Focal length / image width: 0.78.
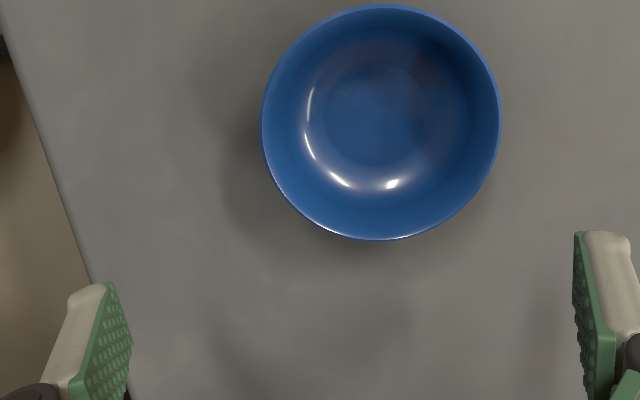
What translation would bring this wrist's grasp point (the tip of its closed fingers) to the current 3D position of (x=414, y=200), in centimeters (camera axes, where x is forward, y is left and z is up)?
(3.4, -3.0, 2.8)

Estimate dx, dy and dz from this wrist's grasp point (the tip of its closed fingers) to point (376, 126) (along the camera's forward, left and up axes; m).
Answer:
(0.036, -0.016, 0.056)

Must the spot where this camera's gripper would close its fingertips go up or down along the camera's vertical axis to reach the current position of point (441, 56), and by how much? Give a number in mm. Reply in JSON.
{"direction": "up", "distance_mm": 78}

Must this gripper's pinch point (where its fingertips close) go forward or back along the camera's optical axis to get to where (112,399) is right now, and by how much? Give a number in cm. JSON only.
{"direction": "back", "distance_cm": 2.7}

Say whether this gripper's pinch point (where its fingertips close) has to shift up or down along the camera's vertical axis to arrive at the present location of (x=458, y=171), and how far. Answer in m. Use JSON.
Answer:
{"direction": "up", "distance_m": 0.038}

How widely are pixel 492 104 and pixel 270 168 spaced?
2.99 inches

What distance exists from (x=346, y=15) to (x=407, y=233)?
7.6 cm

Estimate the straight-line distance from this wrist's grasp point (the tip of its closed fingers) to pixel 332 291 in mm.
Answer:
72

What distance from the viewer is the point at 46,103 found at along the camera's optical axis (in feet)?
0.665

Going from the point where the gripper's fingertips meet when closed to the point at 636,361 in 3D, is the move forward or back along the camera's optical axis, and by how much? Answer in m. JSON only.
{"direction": "back", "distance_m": 0.063}

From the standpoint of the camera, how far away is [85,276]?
121.0 centimetres

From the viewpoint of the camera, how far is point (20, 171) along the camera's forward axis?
1.119m

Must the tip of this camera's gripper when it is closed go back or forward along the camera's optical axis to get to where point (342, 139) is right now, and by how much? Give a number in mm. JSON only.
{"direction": "forward", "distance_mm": 38}

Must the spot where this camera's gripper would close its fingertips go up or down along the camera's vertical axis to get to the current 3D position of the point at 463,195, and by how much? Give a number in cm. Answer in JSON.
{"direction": "up", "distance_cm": 3.0}

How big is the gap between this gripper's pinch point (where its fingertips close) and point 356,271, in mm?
68

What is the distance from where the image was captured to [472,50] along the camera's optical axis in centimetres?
15.4

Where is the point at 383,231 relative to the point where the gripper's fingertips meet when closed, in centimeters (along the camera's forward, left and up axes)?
(2.5, -1.7, 1.7)

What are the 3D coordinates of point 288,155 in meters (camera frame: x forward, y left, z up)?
(0.184, 0.012, 0.016)

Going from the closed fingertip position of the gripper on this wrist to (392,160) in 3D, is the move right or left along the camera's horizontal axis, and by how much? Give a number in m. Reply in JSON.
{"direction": "right", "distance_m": 0.023}

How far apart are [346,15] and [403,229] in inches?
2.98
